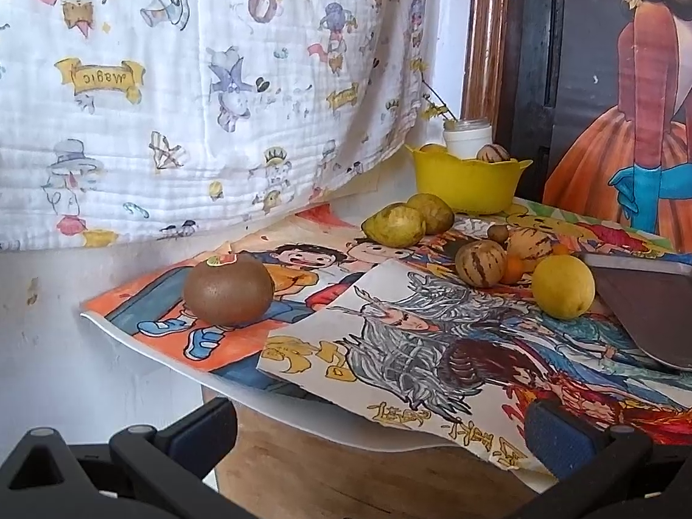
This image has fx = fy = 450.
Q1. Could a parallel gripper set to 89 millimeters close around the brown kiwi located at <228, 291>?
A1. yes

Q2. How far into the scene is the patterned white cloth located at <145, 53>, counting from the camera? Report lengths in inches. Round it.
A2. approx. 10 inches

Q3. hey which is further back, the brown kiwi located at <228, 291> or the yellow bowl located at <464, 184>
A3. the yellow bowl

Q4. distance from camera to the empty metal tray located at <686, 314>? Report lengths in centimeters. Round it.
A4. approx. 40 centimeters

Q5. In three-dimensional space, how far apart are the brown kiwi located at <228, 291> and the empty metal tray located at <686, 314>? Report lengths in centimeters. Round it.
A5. approx. 44 centimeters

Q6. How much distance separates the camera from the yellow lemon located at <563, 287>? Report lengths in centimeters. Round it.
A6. approx. 36 centimeters

